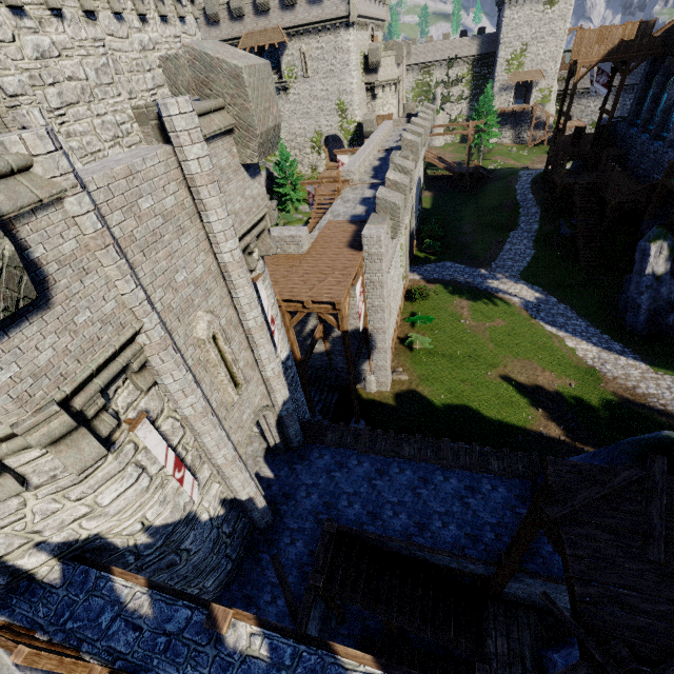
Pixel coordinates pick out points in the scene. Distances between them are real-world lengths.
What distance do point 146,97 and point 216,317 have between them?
805 cm

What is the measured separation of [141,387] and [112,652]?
13.1 ft

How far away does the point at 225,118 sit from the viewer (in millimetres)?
7227

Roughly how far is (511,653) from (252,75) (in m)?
16.6

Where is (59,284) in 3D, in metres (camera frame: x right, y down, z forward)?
(-3.59, -0.67, 4.36)

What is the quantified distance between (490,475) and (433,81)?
75009mm

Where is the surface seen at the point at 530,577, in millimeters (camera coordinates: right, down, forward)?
(5354, 6666, 9336)

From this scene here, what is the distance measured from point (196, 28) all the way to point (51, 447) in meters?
14.9

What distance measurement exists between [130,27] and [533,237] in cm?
3527

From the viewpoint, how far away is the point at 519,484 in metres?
11.0

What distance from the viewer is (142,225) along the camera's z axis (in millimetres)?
6016

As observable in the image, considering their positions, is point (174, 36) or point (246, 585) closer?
point (246, 585)

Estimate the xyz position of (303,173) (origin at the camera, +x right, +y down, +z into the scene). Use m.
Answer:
(-4.40, -21.73, 44.72)

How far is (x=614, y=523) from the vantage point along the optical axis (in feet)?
17.9

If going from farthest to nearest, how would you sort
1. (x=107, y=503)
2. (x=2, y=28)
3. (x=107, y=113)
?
1. (x=107, y=113)
2. (x=2, y=28)
3. (x=107, y=503)

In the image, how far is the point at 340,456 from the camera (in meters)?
12.6

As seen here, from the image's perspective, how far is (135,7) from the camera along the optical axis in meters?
9.87

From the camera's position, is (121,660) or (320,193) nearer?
(121,660)

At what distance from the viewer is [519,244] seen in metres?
33.6

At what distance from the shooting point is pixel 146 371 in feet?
20.5

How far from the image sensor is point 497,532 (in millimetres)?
10055

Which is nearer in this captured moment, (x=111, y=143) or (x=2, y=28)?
(x=2, y=28)

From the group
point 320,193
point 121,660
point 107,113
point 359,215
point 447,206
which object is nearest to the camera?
point 121,660
